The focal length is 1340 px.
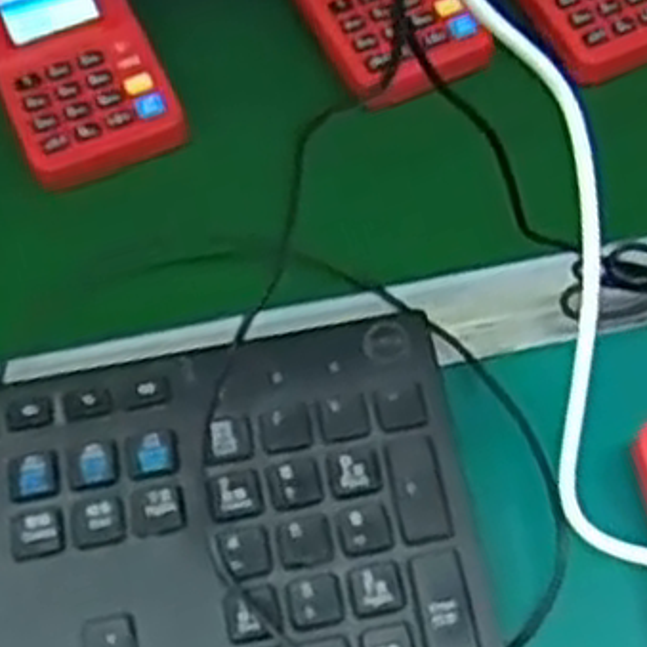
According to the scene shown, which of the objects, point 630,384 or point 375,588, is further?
point 630,384

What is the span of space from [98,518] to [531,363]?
154 millimetres

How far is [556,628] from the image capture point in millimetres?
412

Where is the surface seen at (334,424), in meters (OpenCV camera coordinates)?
(0.004, 0.033, 0.435)

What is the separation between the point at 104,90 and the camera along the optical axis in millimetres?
523

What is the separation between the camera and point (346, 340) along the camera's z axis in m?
0.452

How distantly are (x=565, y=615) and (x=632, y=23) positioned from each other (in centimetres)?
24.4

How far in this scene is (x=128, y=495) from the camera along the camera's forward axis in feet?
1.410

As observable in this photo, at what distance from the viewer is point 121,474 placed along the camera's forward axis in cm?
43.3

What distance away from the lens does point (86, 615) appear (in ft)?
1.358

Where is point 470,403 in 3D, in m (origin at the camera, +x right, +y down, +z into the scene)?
(0.049, 0.027, 0.447)

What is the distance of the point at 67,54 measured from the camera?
0.534 meters

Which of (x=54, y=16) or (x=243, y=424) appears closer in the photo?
(x=243, y=424)

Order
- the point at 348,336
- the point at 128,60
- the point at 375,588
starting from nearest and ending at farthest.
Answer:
the point at 375,588 → the point at 348,336 → the point at 128,60

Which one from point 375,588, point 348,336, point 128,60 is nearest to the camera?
point 375,588

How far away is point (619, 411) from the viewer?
0.455m

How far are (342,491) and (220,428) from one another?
0.045 m

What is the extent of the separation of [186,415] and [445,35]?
19.3 centimetres

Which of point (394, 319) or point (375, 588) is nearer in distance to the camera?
point (375, 588)

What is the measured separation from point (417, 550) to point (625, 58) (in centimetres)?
23.0

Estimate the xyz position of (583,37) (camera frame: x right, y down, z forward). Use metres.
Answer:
(0.103, -0.114, 0.524)

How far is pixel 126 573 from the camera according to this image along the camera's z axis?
1.375 ft

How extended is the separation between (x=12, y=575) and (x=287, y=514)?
86mm
